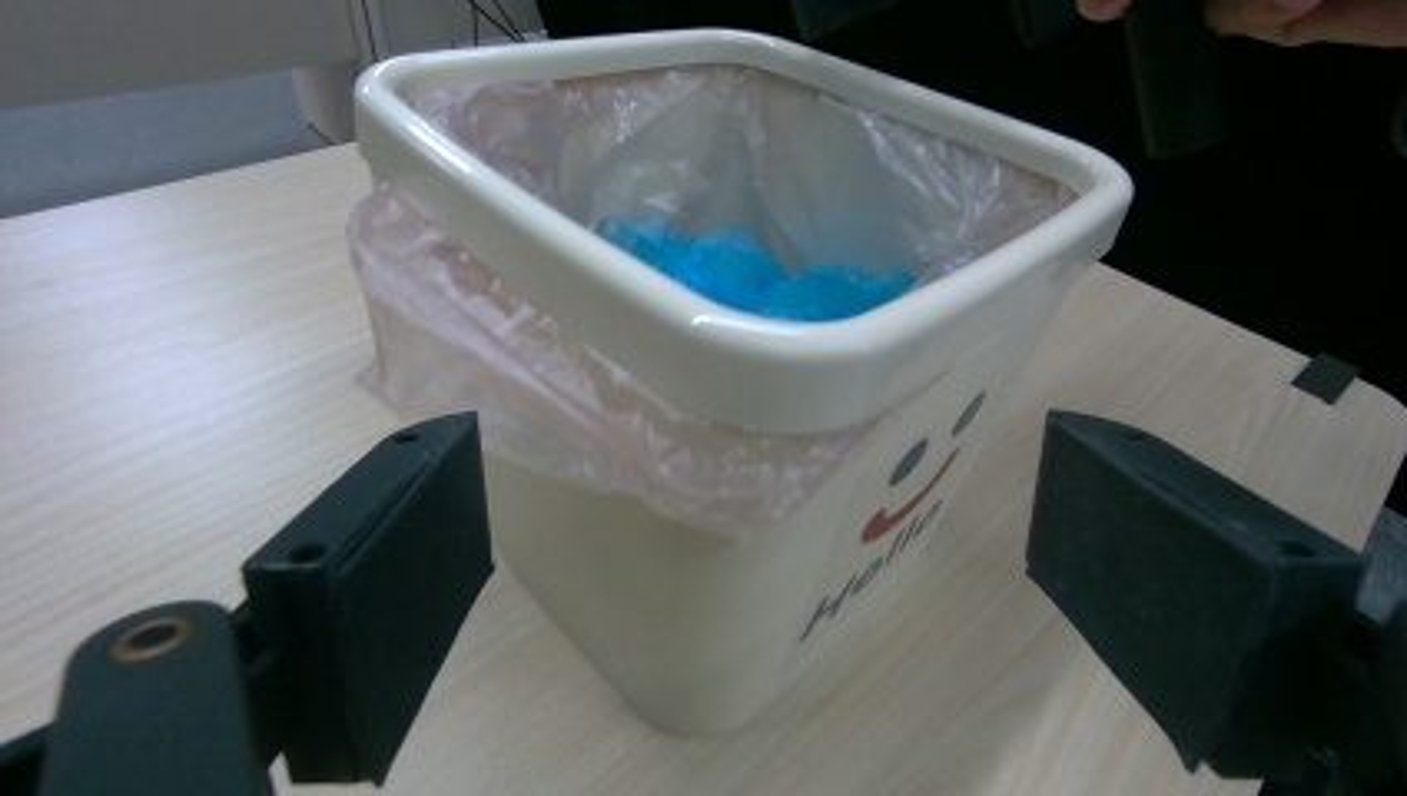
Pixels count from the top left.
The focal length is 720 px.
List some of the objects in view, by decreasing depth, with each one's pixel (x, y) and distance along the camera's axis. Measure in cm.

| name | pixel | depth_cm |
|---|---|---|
| black tape piece | [1325, 379] | 39.0 |
| clear plastic bin liner | [817, 177] | 26.2 |
| blue plastic bag | [725, 266] | 24.8 |
| white plastic trash bin | [701, 495] | 11.9 |

